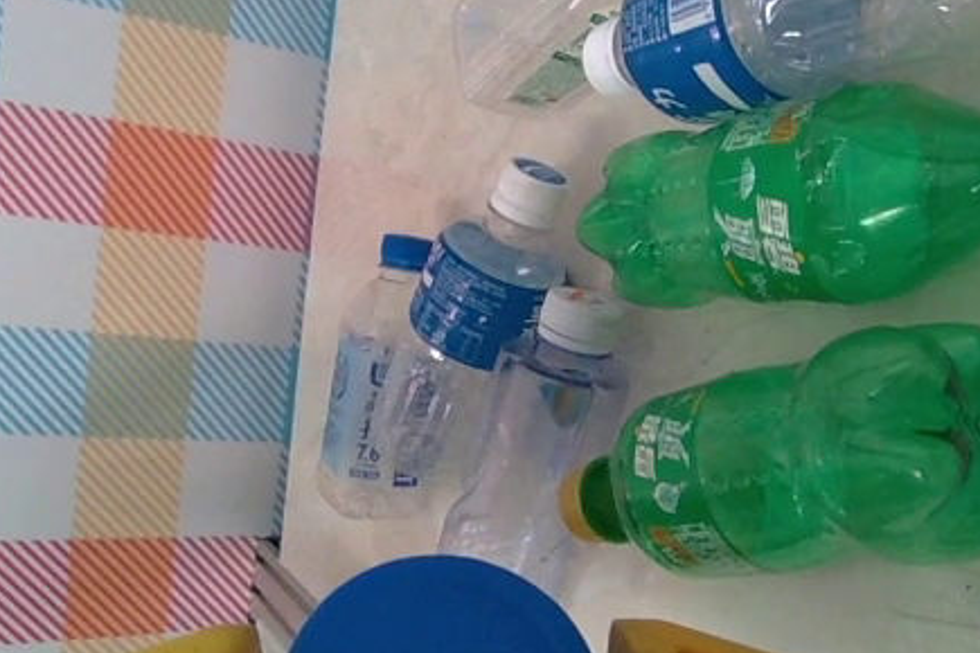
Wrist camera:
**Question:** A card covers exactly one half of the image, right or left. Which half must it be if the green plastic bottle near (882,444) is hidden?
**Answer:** Right

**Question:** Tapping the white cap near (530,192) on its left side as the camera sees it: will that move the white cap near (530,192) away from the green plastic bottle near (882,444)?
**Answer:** No

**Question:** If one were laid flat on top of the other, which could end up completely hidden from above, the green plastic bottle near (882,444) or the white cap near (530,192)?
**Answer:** The white cap

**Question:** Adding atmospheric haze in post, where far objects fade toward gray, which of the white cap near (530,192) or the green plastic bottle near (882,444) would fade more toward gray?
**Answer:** The white cap

